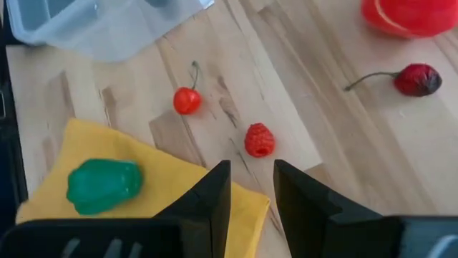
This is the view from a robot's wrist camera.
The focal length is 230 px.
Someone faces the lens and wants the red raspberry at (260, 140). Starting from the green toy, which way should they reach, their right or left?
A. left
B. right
A
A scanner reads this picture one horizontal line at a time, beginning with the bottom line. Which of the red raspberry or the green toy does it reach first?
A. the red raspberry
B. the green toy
B
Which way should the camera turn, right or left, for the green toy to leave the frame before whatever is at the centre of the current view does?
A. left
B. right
B
